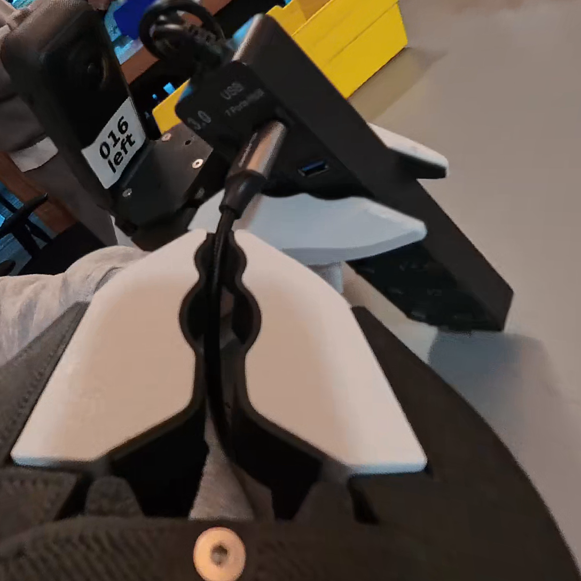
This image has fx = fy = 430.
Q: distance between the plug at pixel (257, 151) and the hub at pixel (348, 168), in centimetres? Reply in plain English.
Approximately 3.4 centimeters.

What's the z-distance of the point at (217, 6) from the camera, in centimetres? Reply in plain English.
I'd say 68.9 centimeters.

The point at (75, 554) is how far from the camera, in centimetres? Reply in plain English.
4.9 centimeters or so.

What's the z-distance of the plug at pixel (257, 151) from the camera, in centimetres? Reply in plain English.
Estimated at 13.2 centimeters.

